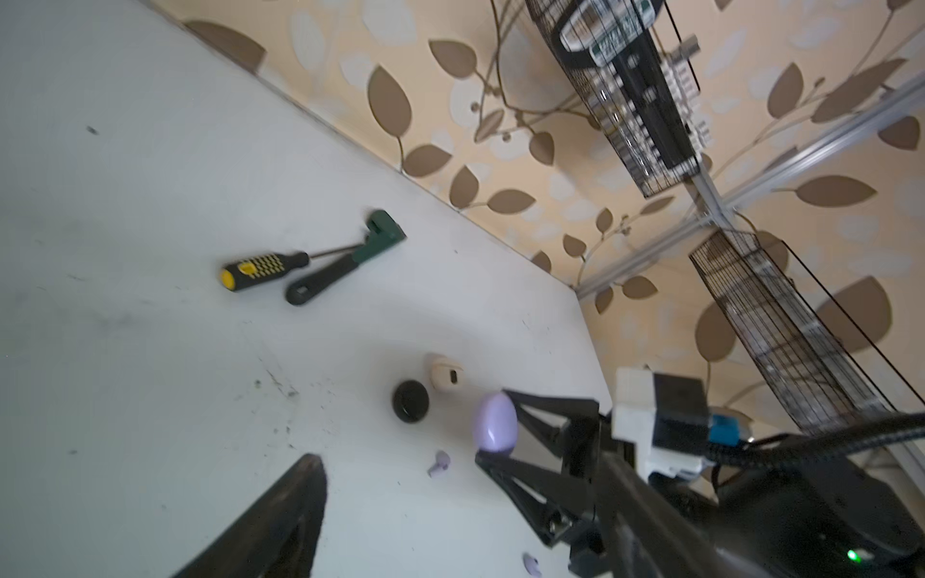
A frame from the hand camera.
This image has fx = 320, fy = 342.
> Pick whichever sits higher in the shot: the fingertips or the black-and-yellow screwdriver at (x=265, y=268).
The black-and-yellow screwdriver at (x=265, y=268).
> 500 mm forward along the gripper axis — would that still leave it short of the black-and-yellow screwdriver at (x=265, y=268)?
No.
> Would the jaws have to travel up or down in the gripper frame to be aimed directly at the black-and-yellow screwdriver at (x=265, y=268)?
Down.
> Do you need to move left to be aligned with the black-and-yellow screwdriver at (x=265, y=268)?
Yes.
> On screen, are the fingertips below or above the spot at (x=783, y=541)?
Above.
